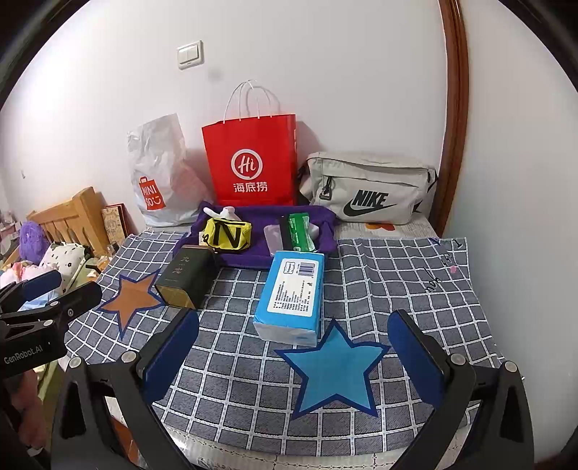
How far is the surface at column 319, row 278 away from the blue star at column 334, row 371 (centimetres)? Roughly is fine. Spell it out. Fifteen centimetres
Which one is closer to the lens, the checked cloth at column 397, row 275 or the blue tissue pack at column 291, row 297, in this image? The blue tissue pack
So is the blue star at column 334, row 371 further from the camera than 20 centimetres, would you say? Yes or no? Yes
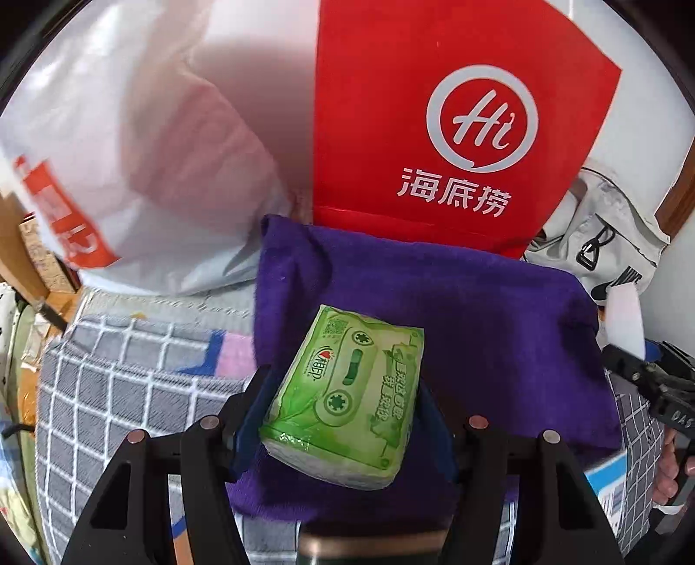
How far is the surface at column 446, row 168 away from the grey checked cloth at column 130, row 391 (centimetres)? Roughly is fine. Spell it out. Thirty centimetres
Which one is closer to the lens, the grey checked cloth at column 130, row 391 or the purple towel at column 456, row 304, in this image? The grey checked cloth
So is the surface at column 250, row 429 further from the camera than 5 centimetres, would you say? Yes or no? Yes
